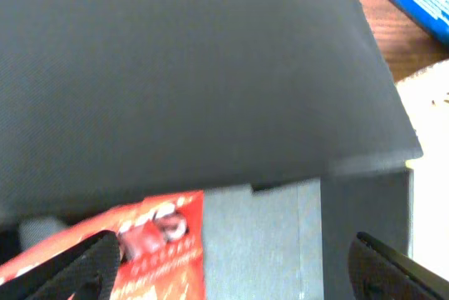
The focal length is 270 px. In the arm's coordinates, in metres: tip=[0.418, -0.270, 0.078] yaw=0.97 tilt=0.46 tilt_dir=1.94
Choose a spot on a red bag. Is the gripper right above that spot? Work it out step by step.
Red bag: pixel (156, 225)
Going straight down, the gripper lands at: (200, 201)
Gap right in the picture ≈ -0.025 m
Gap up in the picture ≈ -0.008 m
Picture right, in the arm's axes = (cos(yaw), sin(yaw)) = (cos(0.97), sin(0.97)) = (0.565, 0.825)
Picture up, in the arm's axes = (-sin(yaw), cos(yaw)) = (-0.825, 0.565)
Move = gap right × picture right + gap up × picture up = -0.025 × (0.565, 0.825) + (-0.008) × (-0.825, 0.565) = (-0.008, -0.025) m
New position = tip + move = (0.418, -0.270) + (-0.008, -0.025) = (0.410, -0.295) m
Distance to move = √((-0.008)² + (-0.025)²) = 0.026 m
Lined up (within 0.02 m)? 0.026 ≥ 0.02, so no
